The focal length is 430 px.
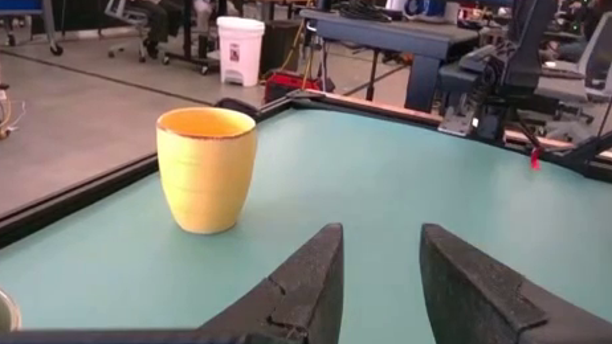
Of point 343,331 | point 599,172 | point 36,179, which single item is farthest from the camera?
point 36,179

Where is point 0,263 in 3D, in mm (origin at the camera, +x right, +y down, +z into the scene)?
(-243, 73, 363)

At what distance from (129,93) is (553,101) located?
3.151m

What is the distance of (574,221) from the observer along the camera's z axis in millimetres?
506

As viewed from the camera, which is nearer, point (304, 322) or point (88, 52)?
point (304, 322)

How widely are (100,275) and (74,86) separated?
137.83 inches

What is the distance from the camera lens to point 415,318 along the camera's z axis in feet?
1.105

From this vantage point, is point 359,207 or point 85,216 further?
point 359,207

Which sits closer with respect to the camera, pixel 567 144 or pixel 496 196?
pixel 496 196

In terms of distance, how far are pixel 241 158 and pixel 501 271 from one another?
331mm

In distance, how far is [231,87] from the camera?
12.281 feet

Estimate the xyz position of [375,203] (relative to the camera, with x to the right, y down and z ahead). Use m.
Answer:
(0.083, 0.037, 0.504)

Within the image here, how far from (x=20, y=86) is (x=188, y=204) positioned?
138.82 inches

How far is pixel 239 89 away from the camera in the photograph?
12.144 ft

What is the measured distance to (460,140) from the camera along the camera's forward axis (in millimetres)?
738

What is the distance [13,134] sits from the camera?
8.262ft

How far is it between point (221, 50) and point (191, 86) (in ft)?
1.309

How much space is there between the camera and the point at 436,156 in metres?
0.653

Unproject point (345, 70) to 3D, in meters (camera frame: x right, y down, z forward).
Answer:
(0.346, -0.885, 3.720)

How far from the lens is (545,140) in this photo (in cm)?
72.6

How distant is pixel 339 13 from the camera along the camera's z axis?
4.103 ft

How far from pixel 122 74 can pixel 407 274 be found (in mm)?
3944

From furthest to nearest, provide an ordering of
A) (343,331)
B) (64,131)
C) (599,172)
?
(64,131), (599,172), (343,331)
